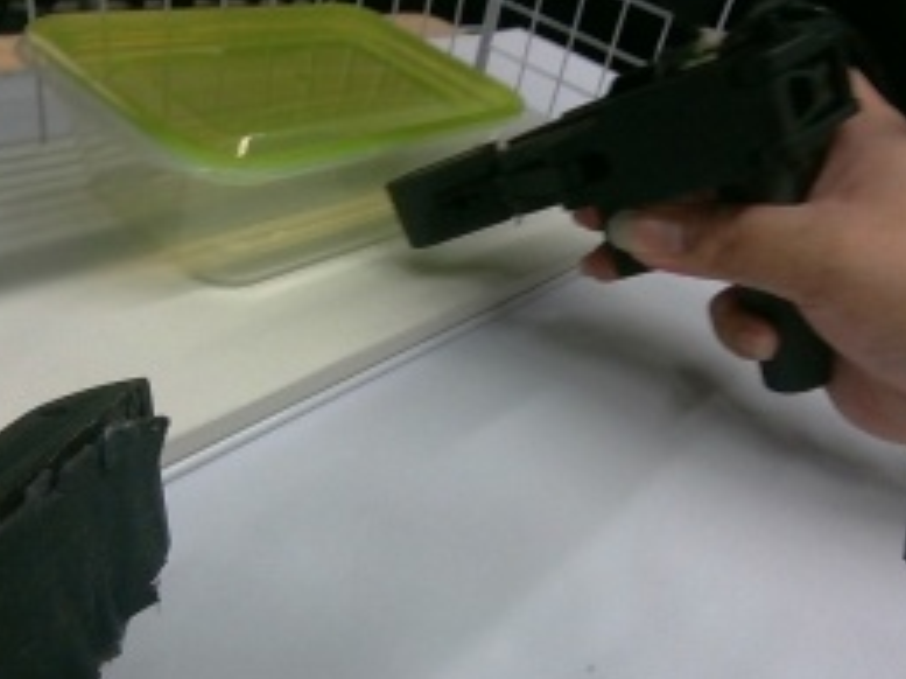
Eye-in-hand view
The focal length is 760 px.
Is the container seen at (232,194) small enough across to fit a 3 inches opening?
no

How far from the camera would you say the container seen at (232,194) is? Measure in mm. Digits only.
226

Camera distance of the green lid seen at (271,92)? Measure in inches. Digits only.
12.3

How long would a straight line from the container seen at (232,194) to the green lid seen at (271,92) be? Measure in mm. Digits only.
107

